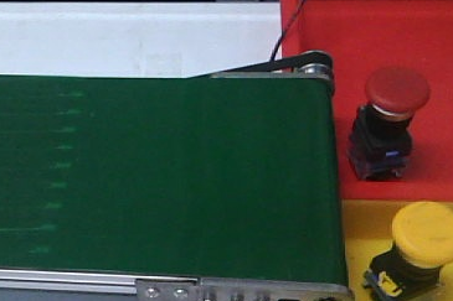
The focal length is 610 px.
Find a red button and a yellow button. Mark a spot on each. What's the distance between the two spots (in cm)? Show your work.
Red button: pixel (397, 89), depth ≈ 37.5 cm
Yellow button: pixel (431, 234), depth ≈ 31.7 cm
Difference across the image ≈ 8.7 cm
Depth difference = 37.5 - 31.7 = 5.8 cm
Total distance = sqrt(difference across the image^2 + depth difference^2) = sqrt(8.7^2 + 5.8^2) = 10.5 cm
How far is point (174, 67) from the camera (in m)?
0.51
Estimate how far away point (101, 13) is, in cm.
55.3
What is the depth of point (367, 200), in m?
0.39
